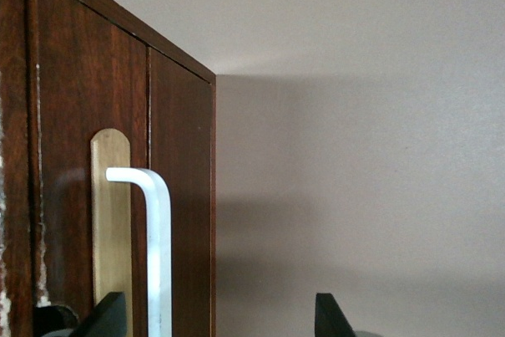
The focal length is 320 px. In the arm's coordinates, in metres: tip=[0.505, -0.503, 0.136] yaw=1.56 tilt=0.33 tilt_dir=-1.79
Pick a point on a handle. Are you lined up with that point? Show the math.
Handle: pixel (153, 186)
Spot straight below the gripper: (279, 249)
Gap right in the image ≈ -0.030 m
Gap up in the image ≈ 0.064 m
Image right, in the arm's axes = (cos(yaw), sin(yaw)) = (cos(1.56), sin(1.56)) = (0.011, 1.000)
Image up, in the arm's axes = (-sin(yaw), cos(yaw)) = (-1.000, 0.011)
Move = gap right × image right + gap up × image up = -0.030 × (0.011, 1.000) + 0.064 × (-1.000, 0.011) = (-0.064, -0.029) m
Target = tip + move = (0.505, -0.503) + (-0.064, -0.029) = (0.441, -0.532) m
Distance to move = √((-0.064)² + (-0.029)²) = 0.070 m
Lined up (within 0.02 m)? 0.070 ≥ 0.02, so no
